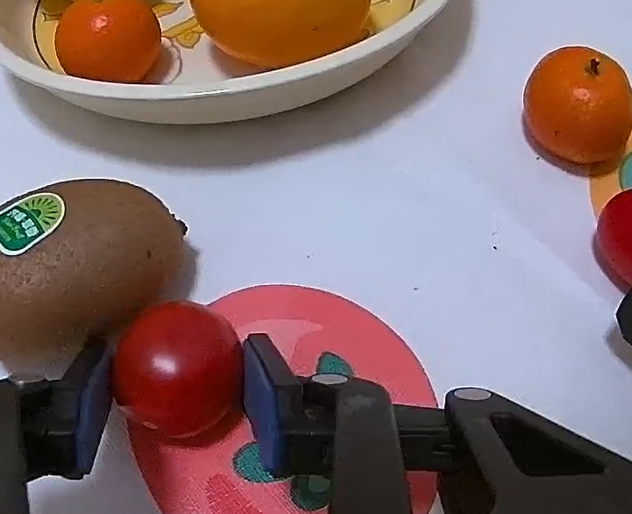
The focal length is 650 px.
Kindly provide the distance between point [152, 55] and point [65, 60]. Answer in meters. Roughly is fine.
Best guess: 0.03m.
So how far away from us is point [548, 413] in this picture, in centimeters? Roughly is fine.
Close to 16cm.
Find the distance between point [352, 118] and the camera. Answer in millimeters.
Roughly 216mm.
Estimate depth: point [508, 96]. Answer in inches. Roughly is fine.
I'd say 9in.
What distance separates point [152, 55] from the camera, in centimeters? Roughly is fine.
It's about 21cm away.
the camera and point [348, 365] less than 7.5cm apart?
no
